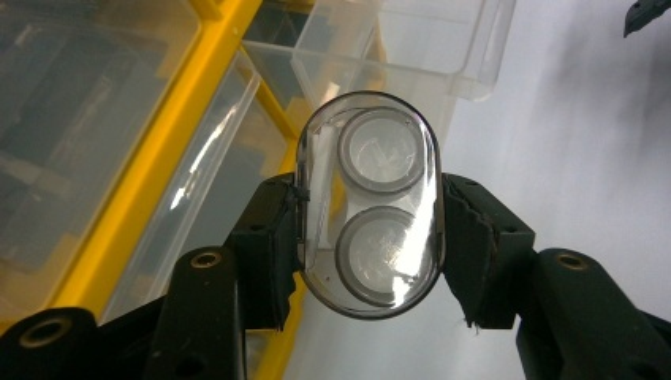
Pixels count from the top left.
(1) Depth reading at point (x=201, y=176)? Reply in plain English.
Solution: 0.140 m or so.
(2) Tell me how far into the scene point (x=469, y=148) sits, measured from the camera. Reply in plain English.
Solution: Approximately 0.319 m.
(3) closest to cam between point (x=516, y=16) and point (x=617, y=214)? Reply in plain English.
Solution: It's point (x=617, y=214).
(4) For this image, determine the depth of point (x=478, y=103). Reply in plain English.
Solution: About 0.333 m from the camera.
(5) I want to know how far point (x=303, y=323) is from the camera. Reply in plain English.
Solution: Looks like 0.295 m.
